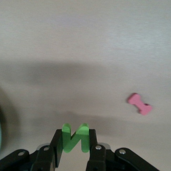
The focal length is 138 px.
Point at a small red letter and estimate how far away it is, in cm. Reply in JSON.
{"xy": [140, 103], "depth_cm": 18.9}
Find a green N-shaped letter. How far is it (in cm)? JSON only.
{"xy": [74, 137], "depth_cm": 14.6}
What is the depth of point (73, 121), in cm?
20.9
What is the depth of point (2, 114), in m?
0.216
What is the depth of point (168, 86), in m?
0.188
